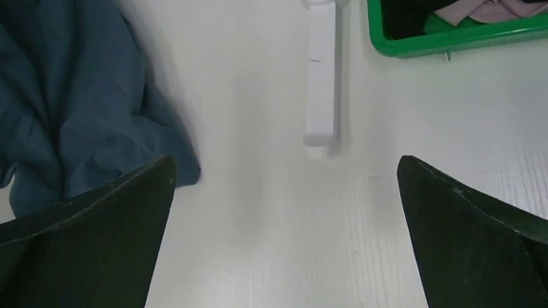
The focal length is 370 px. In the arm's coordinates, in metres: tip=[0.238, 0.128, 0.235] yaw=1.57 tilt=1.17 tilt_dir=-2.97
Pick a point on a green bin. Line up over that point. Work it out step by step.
Green bin: pixel (467, 42)
Spot straight below the gripper: (376, 191)
Offset right in the picture ≈ 0.087 m
Offset up in the picture ≈ 0.110 m
Picture right, in the arm's axes = (cos(yaw), sin(yaw)) = (cos(1.57), sin(1.57)) = (0.001, 1.000)
Picture up, in the arm's axes = (-sin(yaw), cos(yaw)) = (-1.000, 0.001)
Move = offset right * picture right + offset up * picture up = 0.087 * (0.001, 1.000) + 0.110 * (-1.000, 0.001) = (-0.110, 0.087) m
Goal = tip + move = (0.238, 0.128) + (-0.110, 0.087) = (0.128, 0.215) m
Distance to move = sqrt((-0.110)^2 + 0.087^2) = 0.140 m
Lined up to begin with (within 0.02 m)? 0.140 >= 0.02, so no
